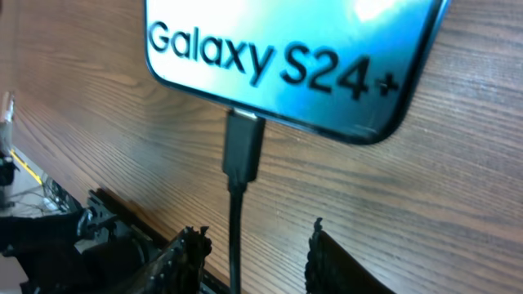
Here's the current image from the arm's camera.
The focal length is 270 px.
Find the depth of the phone at x=355, y=50. Answer: It's roughly 0.053 metres from the lens.
Estimate the left/right move needed to align the gripper with the phone at x=355, y=50. Answer: Approximately 0.020 metres right.
